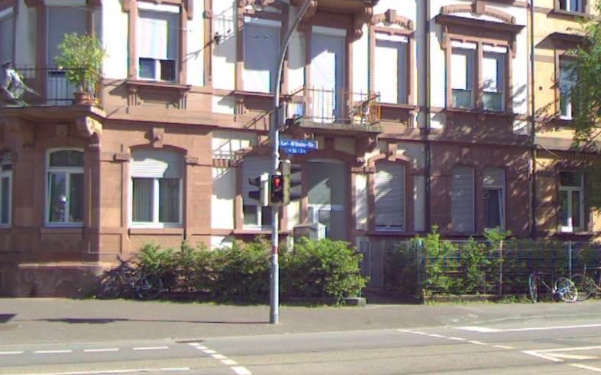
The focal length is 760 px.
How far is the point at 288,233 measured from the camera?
21.8m

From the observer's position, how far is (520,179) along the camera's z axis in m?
24.3

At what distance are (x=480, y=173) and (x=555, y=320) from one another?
9.75 meters

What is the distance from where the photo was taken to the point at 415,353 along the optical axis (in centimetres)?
994

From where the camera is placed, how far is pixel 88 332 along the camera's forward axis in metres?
13.8

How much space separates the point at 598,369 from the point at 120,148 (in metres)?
14.5

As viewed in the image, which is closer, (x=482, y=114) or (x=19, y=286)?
(x=19, y=286)

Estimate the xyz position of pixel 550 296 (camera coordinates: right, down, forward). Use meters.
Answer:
(6.42, 2.68, 18.87)

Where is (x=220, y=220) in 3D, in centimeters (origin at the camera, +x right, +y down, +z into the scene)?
(-217, 89, 2117)

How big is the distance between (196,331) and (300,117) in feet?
27.8

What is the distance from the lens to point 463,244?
1875 cm

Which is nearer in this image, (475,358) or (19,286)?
(475,358)

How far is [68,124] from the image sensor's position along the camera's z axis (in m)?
20.2

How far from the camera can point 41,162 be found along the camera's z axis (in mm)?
20380

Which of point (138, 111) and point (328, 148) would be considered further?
point (328, 148)

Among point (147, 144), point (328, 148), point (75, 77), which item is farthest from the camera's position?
point (328, 148)

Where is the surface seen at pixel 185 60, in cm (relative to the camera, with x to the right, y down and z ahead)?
(-307, -331, 2100)

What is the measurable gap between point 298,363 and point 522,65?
1802 centimetres

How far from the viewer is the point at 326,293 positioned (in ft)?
58.9

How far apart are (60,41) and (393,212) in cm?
1045

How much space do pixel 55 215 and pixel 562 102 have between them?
54.4ft

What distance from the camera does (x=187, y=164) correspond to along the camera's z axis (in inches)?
820

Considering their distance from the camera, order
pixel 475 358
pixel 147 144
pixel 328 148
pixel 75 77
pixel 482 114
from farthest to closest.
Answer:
pixel 482 114 > pixel 328 148 > pixel 147 144 > pixel 75 77 > pixel 475 358
